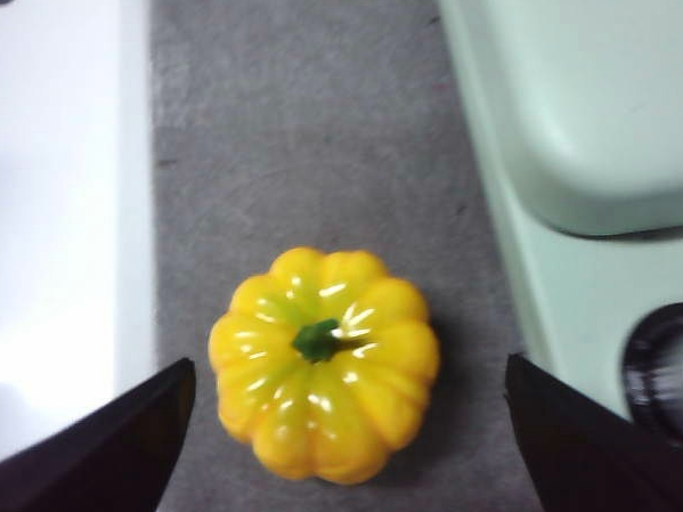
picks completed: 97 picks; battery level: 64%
Estimate the camera's range to the point at (292, 333). In inches, please. Number only.
Answer:
6.6
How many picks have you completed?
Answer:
97 picks.
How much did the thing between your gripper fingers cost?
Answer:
I can't tell its price from the image.
Can you tell me which is farther away, the pumpkin at (324, 360) or the point at (384, 104)?
Answer:
point at (384, 104)
How far is the point at (578, 167) from me, looking through this camera (inches)? Number only.
Answer:
5.7
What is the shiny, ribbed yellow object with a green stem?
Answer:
A toy pumpkin.
Give me the range from the camera to the point at (54, 10). In inches, please. Number only.
Answer:
11.3
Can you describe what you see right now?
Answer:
A shiny yellow toy pumpkin with a green stem sits on a grey surface between my dark gripper fingers, with a pale green object on the right and a white one on the left.
